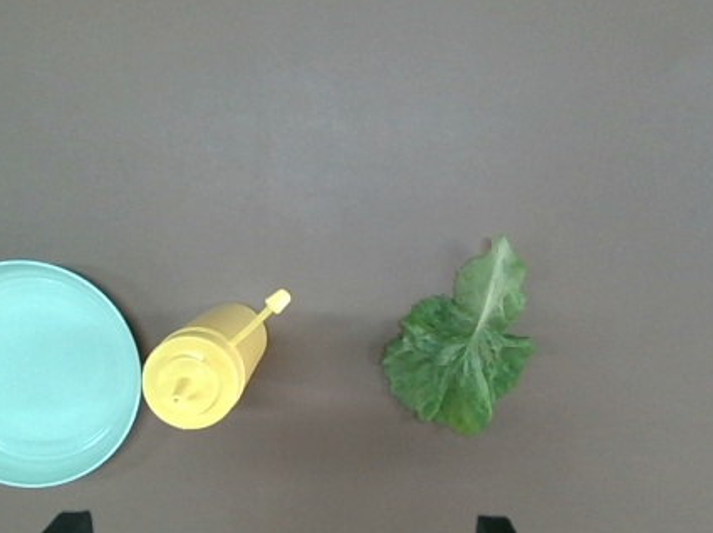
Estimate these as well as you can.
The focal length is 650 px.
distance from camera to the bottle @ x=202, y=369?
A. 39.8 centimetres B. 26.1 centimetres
A
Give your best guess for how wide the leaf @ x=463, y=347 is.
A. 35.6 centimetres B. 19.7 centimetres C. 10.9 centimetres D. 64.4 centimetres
C
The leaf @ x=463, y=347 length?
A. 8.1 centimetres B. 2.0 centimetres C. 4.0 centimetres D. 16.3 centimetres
D
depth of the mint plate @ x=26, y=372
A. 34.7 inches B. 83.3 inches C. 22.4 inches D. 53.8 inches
C
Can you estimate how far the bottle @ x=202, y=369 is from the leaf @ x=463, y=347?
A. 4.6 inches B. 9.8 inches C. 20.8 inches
B
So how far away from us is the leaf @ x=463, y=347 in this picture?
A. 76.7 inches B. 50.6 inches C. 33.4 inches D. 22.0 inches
D
